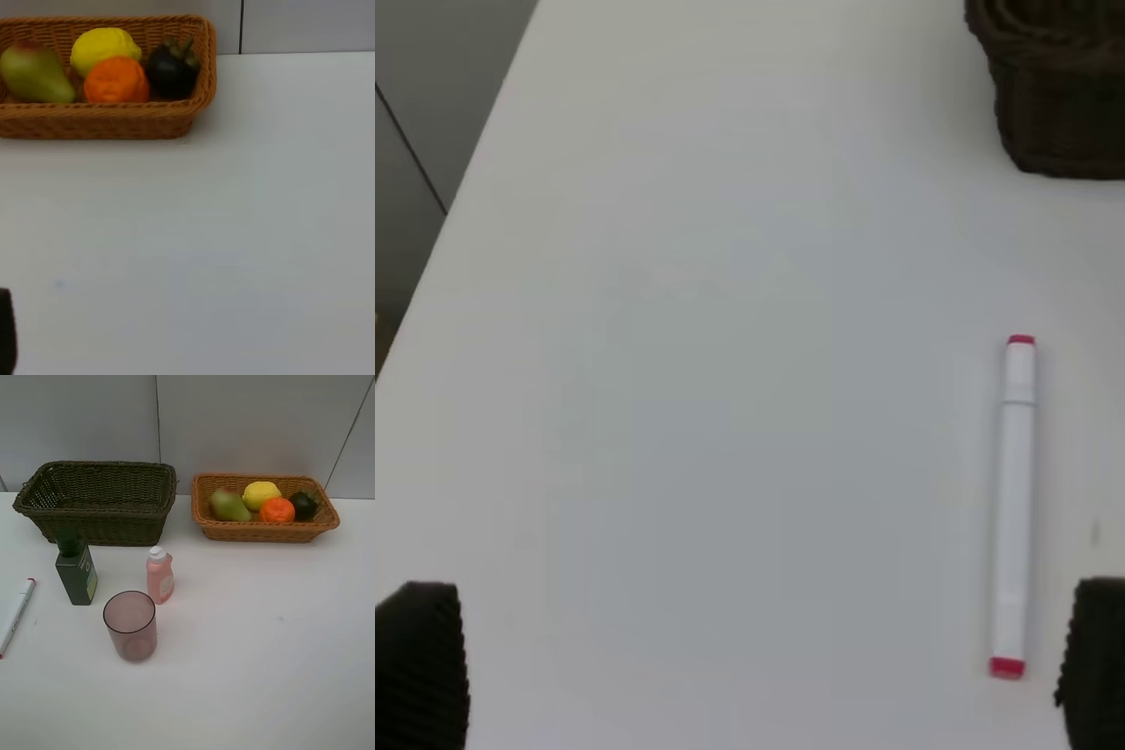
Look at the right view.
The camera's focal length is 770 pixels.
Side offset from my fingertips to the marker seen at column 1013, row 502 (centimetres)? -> 12.7 cm to the right to line up with the marker seen at column 1013, row 502.
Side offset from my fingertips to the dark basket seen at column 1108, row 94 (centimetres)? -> 19.3 cm to the right to line up with the dark basket seen at column 1108, row 94.
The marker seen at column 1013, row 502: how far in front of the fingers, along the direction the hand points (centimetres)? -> About 20.8 cm along the axis.
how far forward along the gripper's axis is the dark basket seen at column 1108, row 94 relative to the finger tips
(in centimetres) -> Around 31.9 cm forward.
